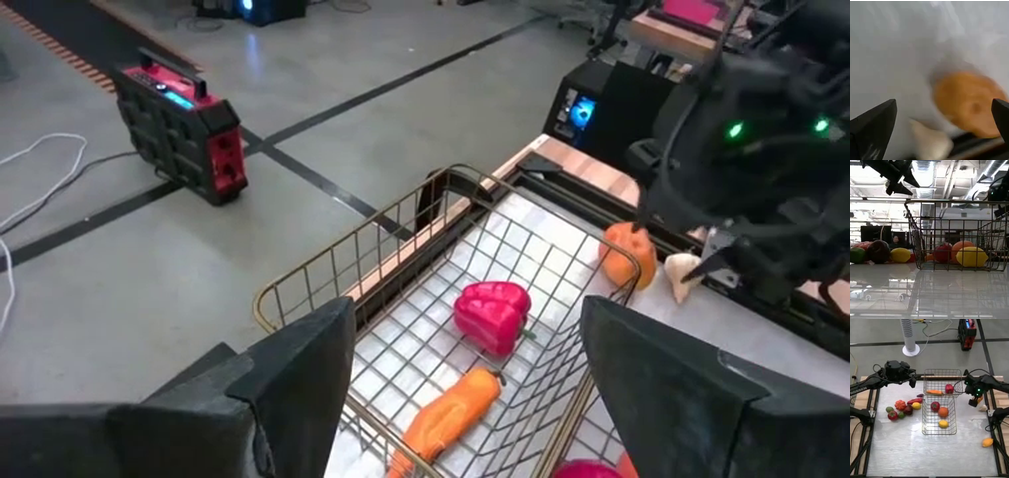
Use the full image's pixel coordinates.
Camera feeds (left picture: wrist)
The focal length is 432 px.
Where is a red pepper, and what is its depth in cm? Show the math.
Position in the image: (494, 316)
Opposite edges: (459, 296), (523, 328)
Size in pixels = sqrt((523 - 459)^2 + (328 - 296)^2) = 72 px
Actual size: about 7.2 cm
Depth = focal length * actual size / size in pixels = 432 * 7.2 / 72 = 43.2 cm
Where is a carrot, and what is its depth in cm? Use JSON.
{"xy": [452, 408], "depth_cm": 35.9}
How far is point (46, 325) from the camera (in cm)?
124.3
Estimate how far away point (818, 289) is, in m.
0.56
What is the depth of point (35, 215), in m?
1.50
